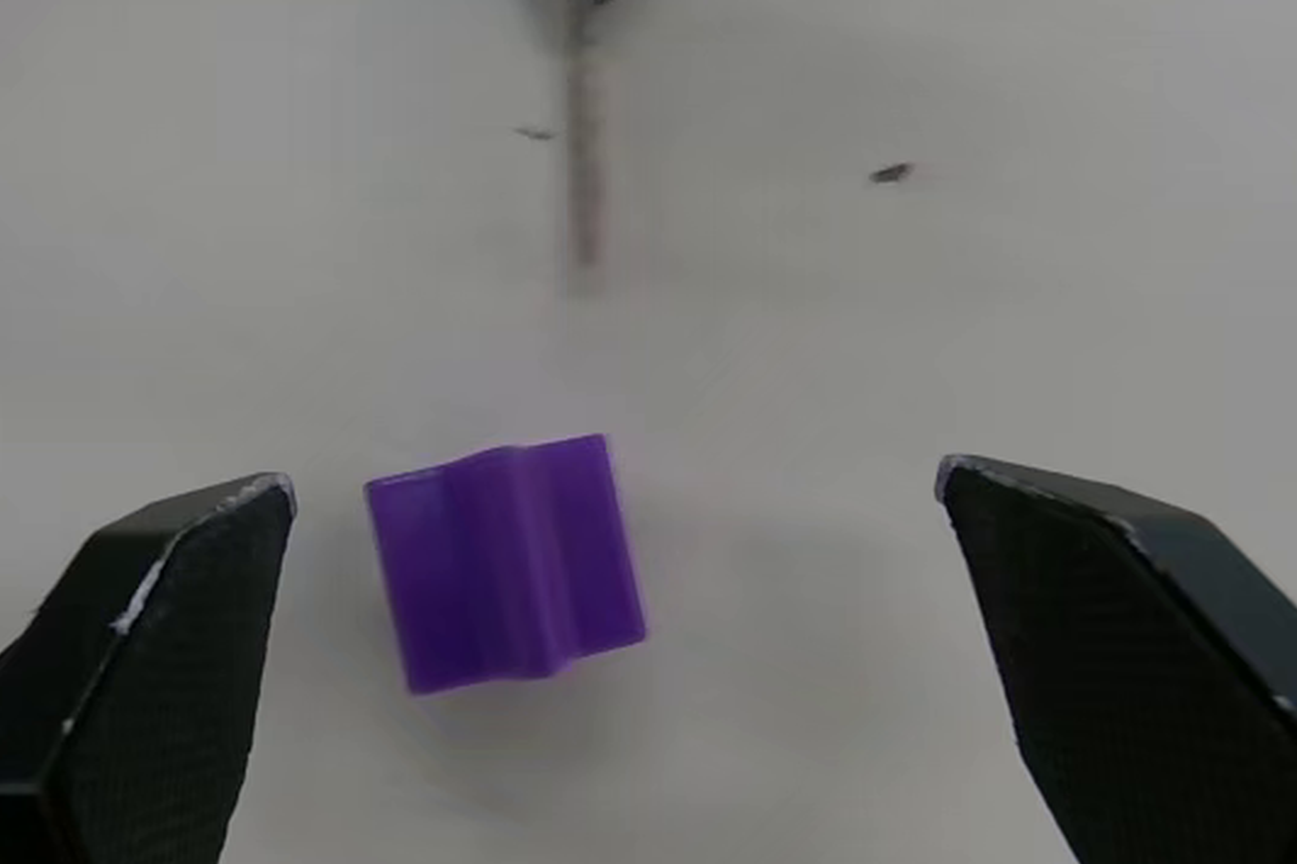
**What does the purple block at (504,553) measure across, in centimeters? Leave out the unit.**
3.0

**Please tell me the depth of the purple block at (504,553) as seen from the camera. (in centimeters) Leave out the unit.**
11.3

